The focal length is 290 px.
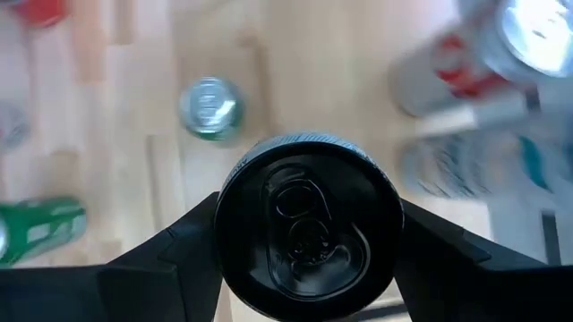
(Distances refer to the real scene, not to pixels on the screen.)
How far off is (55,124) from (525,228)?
0.572 meters

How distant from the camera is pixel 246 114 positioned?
1.351 feet

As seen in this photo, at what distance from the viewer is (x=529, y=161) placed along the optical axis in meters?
0.146

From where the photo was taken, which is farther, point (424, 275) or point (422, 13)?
point (422, 13)

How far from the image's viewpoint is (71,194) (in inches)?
14.99

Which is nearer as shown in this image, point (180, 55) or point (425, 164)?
point (425, 164)

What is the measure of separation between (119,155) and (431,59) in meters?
0.382

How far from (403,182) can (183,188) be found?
28.0 centimetres

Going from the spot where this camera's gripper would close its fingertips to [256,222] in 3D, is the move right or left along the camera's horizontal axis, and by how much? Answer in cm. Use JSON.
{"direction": "left", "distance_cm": 1.8}

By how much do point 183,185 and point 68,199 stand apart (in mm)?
142

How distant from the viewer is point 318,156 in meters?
0.079

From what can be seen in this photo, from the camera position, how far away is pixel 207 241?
0.076 metres

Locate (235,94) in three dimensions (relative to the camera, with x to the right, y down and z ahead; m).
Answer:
(-0.048, -0.064, 0.293)

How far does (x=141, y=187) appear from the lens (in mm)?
392

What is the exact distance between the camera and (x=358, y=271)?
8.3cm

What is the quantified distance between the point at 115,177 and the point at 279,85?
0.876 ft

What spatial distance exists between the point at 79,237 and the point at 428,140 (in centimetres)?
42.9

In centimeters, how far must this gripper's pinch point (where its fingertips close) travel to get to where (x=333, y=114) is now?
18.3

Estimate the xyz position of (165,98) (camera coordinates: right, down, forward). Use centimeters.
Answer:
(-16.5, -8.2, 40.2)

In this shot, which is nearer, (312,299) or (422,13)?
(312,299)

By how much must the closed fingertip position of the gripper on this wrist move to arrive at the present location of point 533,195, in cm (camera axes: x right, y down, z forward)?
(11.8, 0.1, 3.9)

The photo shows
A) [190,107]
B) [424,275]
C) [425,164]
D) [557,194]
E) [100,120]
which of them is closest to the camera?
[424,275]

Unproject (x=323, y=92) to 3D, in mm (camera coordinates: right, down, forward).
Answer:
(38, -62, 278)

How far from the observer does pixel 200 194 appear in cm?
40.0

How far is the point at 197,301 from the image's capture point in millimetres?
72

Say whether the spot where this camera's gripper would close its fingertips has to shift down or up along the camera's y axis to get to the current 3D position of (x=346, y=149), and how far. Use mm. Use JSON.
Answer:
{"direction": "up", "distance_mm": 21}

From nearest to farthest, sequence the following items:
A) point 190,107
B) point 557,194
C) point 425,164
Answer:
point 557,194 < point 425,164 < point 190,107
